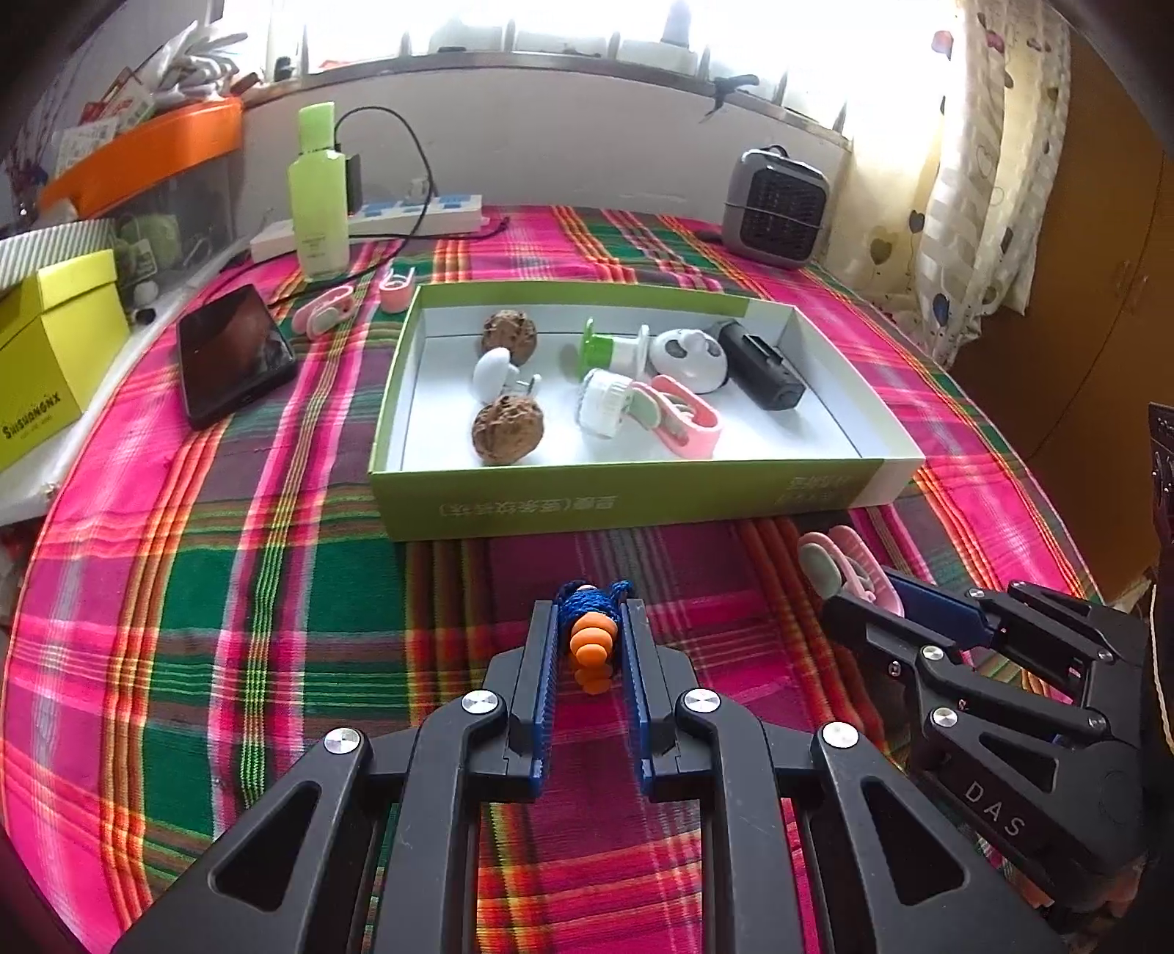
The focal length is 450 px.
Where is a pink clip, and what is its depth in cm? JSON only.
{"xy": [690, 425], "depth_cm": 18.5}
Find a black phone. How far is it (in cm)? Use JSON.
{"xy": [234, 352], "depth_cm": 20.4}
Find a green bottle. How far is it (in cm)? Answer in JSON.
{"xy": [320, 170], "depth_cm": 22.8}
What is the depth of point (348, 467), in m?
0.171
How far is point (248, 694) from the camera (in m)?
0.107
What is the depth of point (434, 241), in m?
0.355
